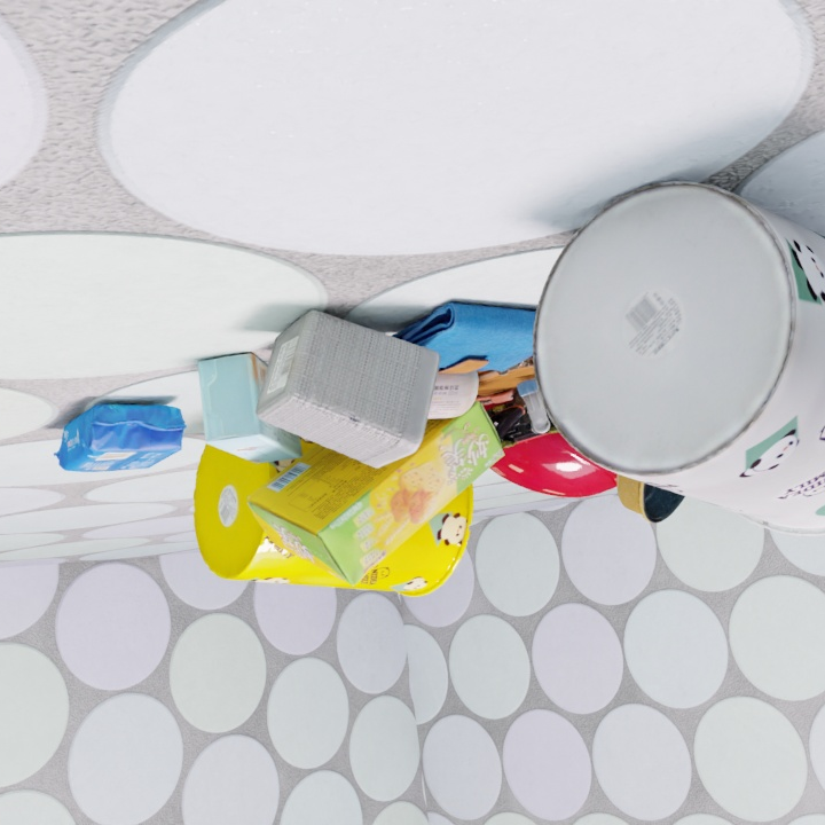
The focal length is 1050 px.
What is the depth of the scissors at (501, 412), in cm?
112.7
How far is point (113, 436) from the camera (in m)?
1.04
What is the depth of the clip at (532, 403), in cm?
106.8
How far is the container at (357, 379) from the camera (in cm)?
84.4
